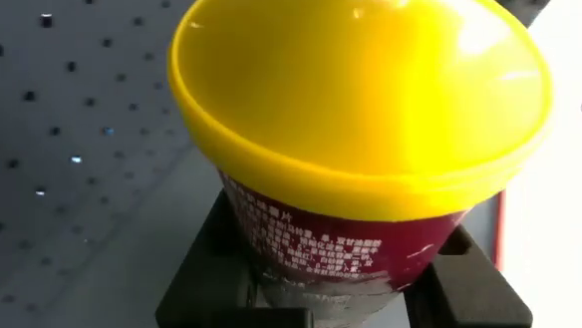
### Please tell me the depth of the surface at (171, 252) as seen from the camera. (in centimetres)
~25.4 centimetres.

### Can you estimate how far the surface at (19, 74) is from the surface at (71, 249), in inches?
~4.8 inches.

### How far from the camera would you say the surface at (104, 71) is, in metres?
~0.197 metres.

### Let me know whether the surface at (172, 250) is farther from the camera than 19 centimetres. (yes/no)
Yes.

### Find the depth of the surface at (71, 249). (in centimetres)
~22.3 centimetres.

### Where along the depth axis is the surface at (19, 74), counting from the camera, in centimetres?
~15.5 centimetres.

